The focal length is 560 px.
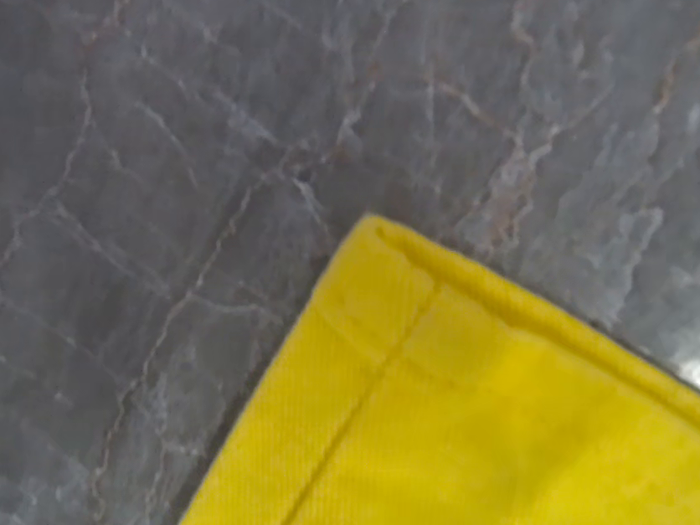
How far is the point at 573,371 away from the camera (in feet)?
0.33

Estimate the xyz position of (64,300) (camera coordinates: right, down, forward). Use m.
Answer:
(-0.055, 0.007, 0.105)

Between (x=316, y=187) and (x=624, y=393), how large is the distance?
0.209 ft

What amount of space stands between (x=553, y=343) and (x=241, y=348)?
0.06 metres

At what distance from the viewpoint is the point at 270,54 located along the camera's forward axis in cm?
9.4

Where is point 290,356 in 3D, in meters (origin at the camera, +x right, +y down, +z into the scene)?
(-0.011, 0.016, 0.104)

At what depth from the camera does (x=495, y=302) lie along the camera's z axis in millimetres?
99

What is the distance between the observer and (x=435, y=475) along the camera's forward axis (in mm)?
106

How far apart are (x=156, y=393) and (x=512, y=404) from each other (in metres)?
0.07

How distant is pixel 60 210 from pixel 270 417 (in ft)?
0.17

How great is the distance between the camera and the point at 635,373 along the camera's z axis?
0.10 metres

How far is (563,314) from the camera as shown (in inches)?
3.90

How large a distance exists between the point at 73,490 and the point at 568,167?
11.2 cm

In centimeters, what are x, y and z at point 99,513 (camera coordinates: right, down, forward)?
(-5.3, 4.9, 11.5)

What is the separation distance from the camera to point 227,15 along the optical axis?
93mm

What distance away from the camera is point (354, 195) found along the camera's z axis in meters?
0.10

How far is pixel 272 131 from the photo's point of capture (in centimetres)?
9.6

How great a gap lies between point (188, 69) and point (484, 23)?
0.05 m
